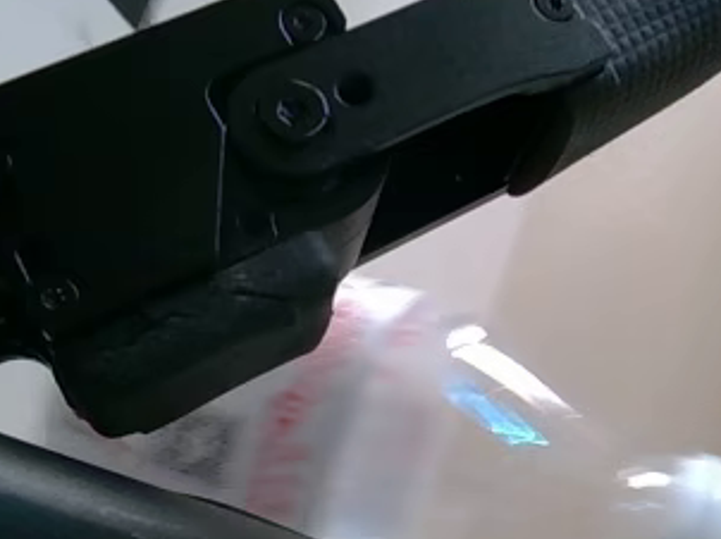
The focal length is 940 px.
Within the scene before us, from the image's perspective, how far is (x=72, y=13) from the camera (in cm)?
23.9

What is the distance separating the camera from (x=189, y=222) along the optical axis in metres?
0.081

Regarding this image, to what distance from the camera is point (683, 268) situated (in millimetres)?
747

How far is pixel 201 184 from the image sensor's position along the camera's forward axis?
82 mm

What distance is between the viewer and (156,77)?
8.4cm

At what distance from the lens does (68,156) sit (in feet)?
0.262

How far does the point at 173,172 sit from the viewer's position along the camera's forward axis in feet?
0.268

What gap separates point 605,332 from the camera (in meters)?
0.751

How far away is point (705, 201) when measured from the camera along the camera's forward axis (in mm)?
753

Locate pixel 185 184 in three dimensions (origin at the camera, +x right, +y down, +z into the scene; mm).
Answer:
(-15, -7, 82)
